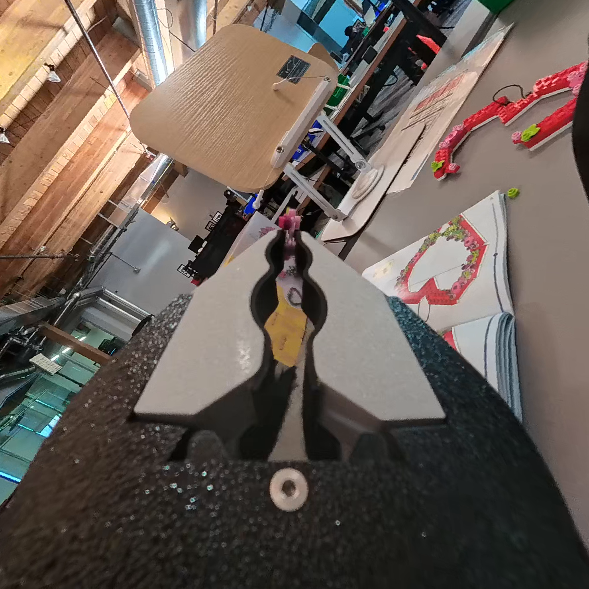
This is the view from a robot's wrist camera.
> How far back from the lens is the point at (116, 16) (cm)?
364.4 cm
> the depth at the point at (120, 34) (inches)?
146.4 in
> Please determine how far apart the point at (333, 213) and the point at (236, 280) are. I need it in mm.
478 mm
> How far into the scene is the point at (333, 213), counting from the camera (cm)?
54.9 cm
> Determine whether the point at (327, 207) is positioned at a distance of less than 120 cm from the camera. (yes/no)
yes
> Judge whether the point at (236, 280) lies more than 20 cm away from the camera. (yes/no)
no
